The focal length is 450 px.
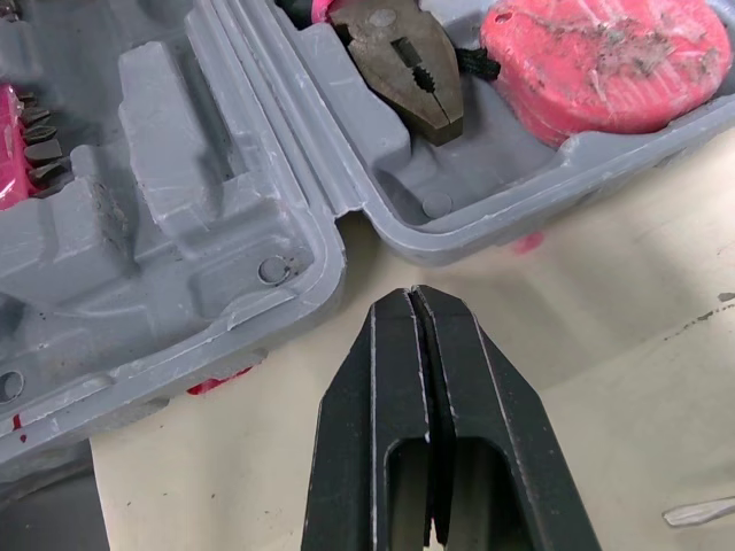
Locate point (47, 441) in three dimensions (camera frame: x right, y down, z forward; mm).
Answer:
(-65, 33, 90)

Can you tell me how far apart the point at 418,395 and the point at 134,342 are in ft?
0.270

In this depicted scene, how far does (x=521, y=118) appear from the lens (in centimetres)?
12.3

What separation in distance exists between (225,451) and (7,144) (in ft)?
0.345

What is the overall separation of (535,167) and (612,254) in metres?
0.030

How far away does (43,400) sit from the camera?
9.4cm

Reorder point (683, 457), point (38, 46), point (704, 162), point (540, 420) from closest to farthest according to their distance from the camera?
1. point (540, 420)
2. point (683, 457)
3. point (704, 162)
4. point (38, 46)

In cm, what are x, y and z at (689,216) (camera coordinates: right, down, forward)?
(8.2, -1.6, 11.5)

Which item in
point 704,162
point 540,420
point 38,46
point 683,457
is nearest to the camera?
point 540,420

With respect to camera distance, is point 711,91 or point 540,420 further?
point 711,91

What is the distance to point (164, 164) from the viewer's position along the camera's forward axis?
4.64 inches

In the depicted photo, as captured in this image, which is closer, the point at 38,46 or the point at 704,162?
the point at 704,162

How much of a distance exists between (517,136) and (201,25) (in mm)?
102

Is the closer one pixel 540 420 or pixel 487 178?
pixel 540 420

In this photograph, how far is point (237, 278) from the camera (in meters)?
0.117

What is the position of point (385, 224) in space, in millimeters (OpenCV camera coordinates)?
(3, -12, 103)

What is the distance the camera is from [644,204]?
0.117 m

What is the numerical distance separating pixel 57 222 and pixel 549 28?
139 mm

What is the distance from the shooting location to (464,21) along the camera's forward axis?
135mm

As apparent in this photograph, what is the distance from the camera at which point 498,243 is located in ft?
0.373

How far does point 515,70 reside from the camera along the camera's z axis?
11.9 cm

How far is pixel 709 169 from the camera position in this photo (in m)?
0.119

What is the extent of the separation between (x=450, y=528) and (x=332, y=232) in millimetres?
64
